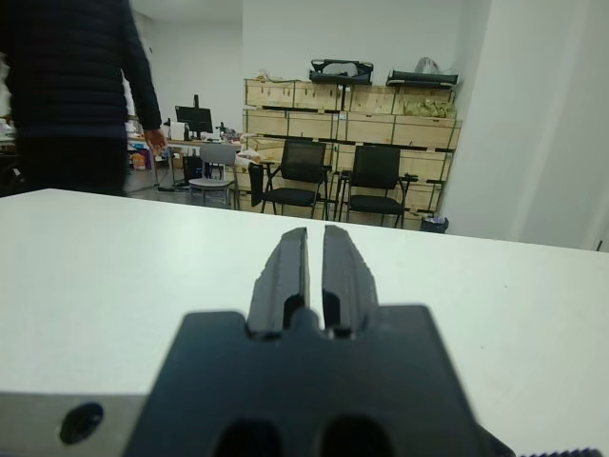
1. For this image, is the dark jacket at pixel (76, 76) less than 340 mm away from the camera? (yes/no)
No.
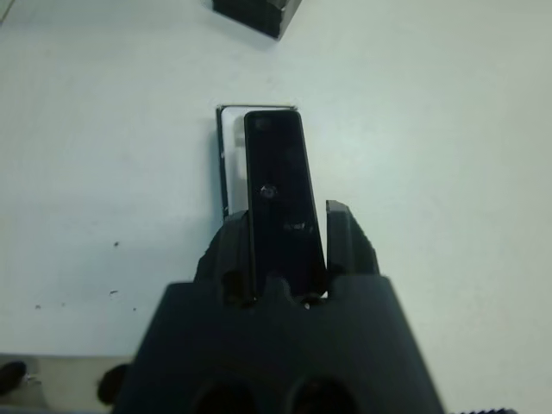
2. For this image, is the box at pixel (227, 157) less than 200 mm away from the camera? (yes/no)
Yes.
